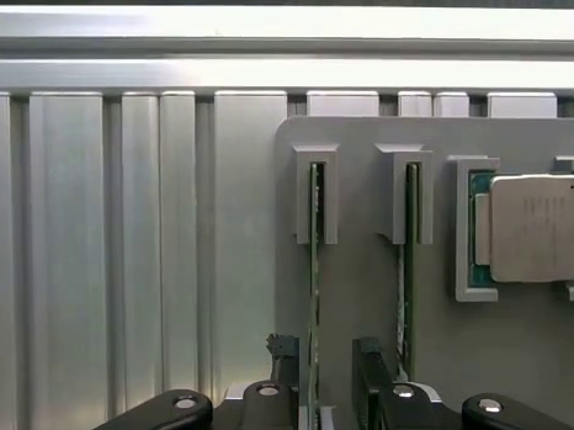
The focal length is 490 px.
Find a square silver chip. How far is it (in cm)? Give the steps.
Location: (537, 207)
Endpoints: (535, 174), (537, 281)
Size in the image = sqrt((537 - 535)^2 + (281 - 174)^2) = 107 px
Real size ≈ 4.3 cm
Depth = focal length * real size / size in the image = 490 * 4.3 / 107 = 19.7 cm
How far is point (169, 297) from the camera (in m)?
0.21
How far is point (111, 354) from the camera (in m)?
0.21
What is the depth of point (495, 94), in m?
0.21
